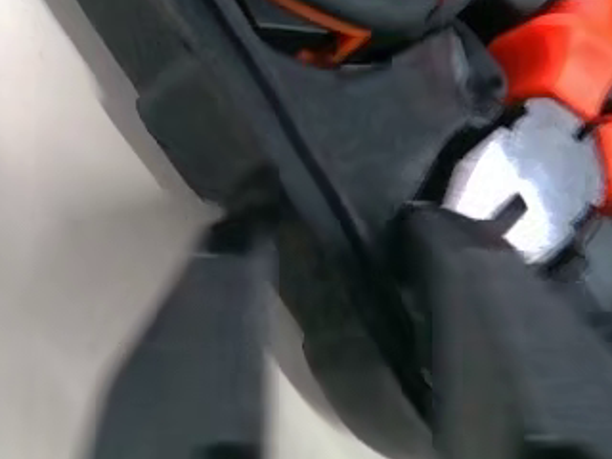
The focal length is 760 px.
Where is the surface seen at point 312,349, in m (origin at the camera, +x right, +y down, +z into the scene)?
(0.001, 0.017, 0.111)

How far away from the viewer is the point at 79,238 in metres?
0.104

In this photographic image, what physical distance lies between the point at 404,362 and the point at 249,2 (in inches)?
2.02

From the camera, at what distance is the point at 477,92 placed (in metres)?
0.117

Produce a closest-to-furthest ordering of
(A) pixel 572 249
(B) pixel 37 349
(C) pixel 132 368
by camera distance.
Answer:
(C) pixel 132 368
(B) pixel 37 349
(A) pixel 572 249

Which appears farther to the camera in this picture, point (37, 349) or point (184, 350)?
point (37, 349)

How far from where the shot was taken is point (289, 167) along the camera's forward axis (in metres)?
0.095

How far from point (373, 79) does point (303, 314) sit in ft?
0.113

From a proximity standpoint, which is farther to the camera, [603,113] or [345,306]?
[603,113]

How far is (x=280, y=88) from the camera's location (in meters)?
0.093

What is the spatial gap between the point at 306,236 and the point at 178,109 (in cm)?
2.4

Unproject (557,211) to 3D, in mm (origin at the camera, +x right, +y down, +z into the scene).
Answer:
(39, -3, 120)

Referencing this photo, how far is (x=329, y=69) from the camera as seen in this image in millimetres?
102

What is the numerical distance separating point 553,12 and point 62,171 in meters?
0.087

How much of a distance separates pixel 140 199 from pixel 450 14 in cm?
5.5

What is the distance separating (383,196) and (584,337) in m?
0.036

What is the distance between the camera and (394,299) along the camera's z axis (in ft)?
0.328

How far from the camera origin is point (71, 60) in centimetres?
10.9

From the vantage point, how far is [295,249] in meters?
0.099

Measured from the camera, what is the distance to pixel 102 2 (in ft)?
0.348

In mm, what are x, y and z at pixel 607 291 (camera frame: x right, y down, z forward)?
(48, 10, 123)

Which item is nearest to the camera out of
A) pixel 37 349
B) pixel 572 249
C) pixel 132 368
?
pixel 132 368

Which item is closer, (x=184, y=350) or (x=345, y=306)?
(x=184, y=350)
